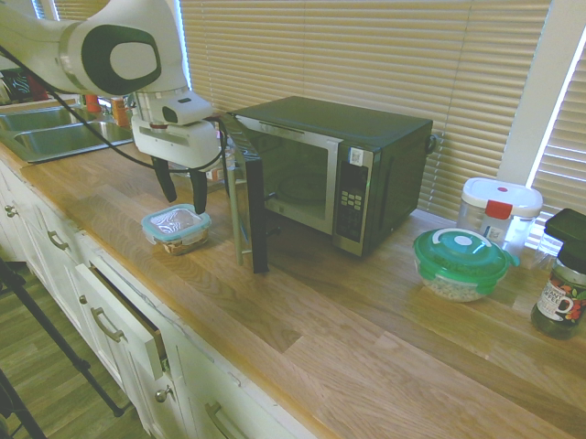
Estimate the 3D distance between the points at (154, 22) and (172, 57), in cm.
5.0
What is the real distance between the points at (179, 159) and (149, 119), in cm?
7.8
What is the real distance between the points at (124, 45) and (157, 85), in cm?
9.0
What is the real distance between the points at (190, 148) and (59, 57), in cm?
20.4
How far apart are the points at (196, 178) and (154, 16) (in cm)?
24.7
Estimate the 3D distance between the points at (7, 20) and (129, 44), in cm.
14.6
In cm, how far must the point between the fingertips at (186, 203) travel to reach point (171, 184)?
5.0
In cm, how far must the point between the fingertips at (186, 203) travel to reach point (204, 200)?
5.4
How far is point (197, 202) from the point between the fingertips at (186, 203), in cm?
5.5
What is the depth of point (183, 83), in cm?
57.1
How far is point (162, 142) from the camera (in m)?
0.622
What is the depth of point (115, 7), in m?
0.477
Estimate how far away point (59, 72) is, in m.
0.484
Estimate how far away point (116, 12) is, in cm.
47.2
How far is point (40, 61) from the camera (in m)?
0.487
